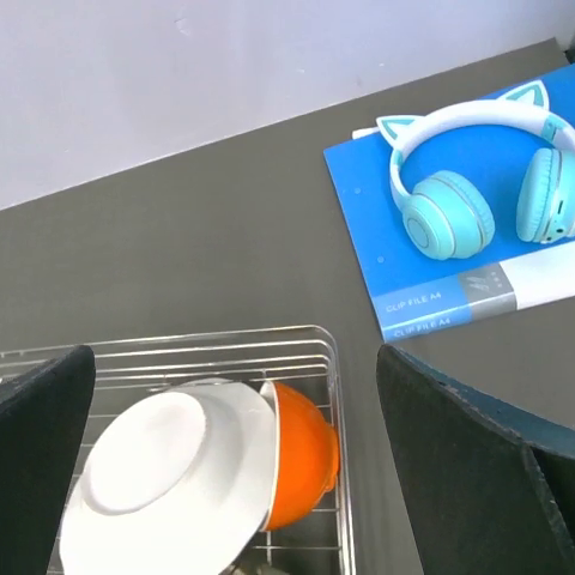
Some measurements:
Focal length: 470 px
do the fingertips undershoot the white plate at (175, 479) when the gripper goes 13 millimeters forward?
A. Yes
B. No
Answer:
A
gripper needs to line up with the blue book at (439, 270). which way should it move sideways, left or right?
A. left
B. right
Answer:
B
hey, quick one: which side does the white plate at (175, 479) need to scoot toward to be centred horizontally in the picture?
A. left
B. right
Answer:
B
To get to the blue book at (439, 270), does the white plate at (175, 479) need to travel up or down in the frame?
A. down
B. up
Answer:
B
